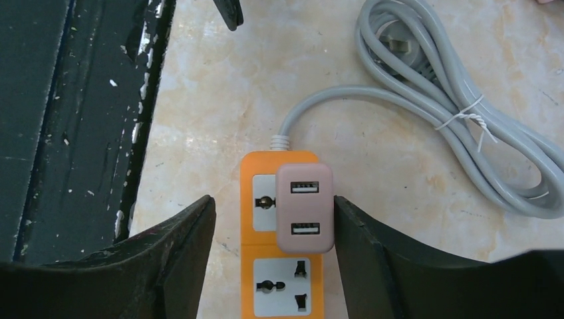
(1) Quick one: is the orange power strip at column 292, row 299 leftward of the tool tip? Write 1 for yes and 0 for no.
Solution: 0
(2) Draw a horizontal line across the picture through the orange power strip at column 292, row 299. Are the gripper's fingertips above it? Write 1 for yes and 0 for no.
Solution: 1.
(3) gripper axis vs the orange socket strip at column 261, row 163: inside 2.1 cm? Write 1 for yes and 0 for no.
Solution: 1
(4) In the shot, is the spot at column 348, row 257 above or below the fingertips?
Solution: Below.
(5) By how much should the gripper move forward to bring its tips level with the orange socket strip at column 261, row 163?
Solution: 1.2 in.
